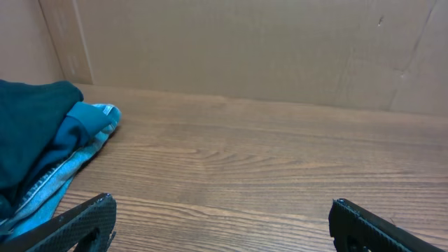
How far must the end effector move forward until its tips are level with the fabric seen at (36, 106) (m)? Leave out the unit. 0.188
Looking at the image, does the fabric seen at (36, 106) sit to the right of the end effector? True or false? false
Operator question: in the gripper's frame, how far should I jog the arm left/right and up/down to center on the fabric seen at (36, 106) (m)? 0.231 left / 0.027 down
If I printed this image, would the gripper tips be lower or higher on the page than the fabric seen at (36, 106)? lower
